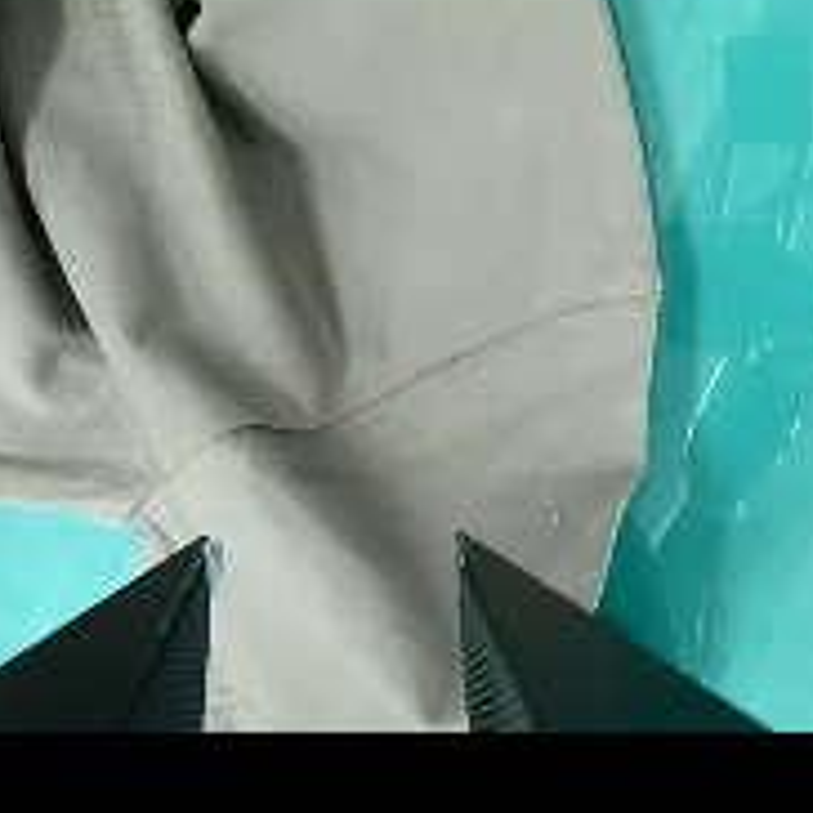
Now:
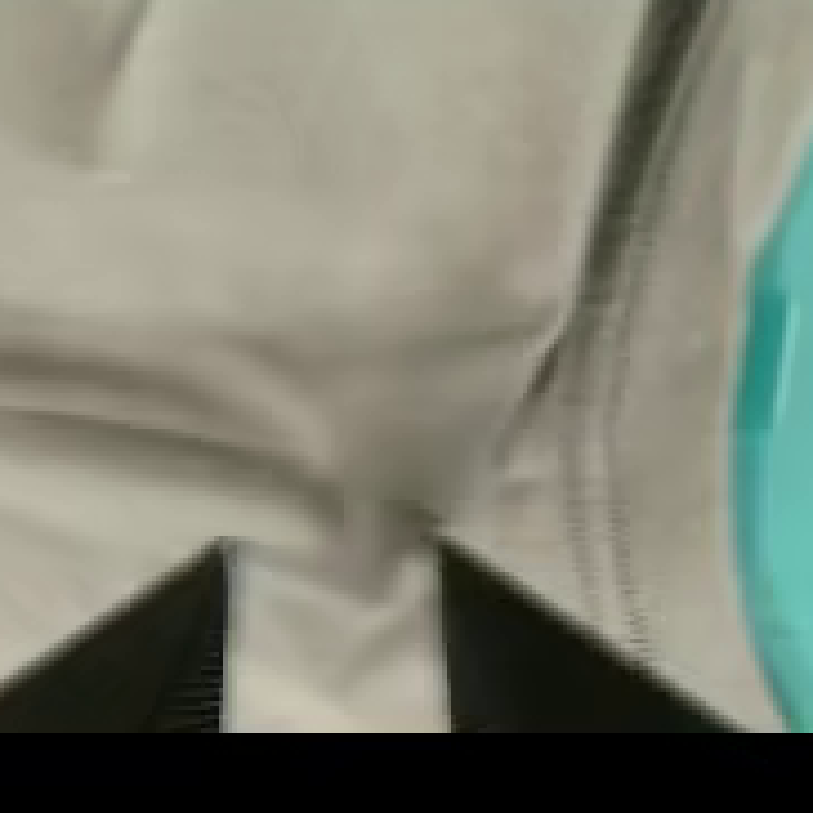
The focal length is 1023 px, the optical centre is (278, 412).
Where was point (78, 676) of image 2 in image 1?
on the gripper
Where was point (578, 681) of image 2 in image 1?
on the gripper
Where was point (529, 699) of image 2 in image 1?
on the gripper
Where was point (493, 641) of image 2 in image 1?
on the gripper
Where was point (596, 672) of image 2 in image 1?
on the gripper
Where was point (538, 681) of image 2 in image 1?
on the gripper
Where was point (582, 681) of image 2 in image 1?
on the gripper
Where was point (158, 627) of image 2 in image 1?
on the gripper
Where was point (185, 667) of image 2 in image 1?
on the gripper
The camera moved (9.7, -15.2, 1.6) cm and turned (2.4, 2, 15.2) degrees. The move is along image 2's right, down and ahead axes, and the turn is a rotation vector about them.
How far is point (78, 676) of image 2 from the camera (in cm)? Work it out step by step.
In image 1: it moves with the camera, so can't triangulate
Depth by eye ≈ 11.7 cm
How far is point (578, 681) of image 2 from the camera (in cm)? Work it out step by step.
In image 1: it moves with the camera, so can't triangulate
Depth by eye ≈ 11.2 cm
